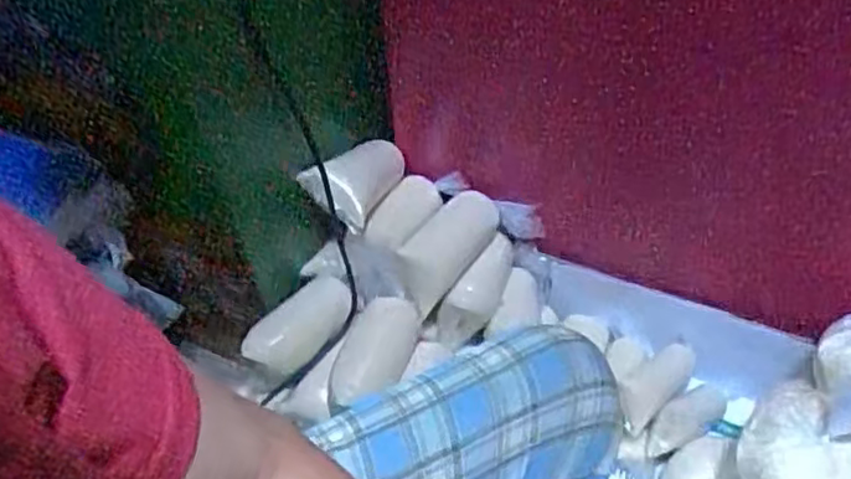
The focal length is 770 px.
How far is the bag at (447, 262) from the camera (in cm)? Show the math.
Edges: (489, 198), (408, 291)
Actual span ≈ 13.9 cm
Apparent span = √((489 − 408)² + (291 − 198)²) = 123 px
Distance from the camera = focal length × actual span ÷ apparent span = 770 × 13.9 ÷ 123 = 87.0 cm
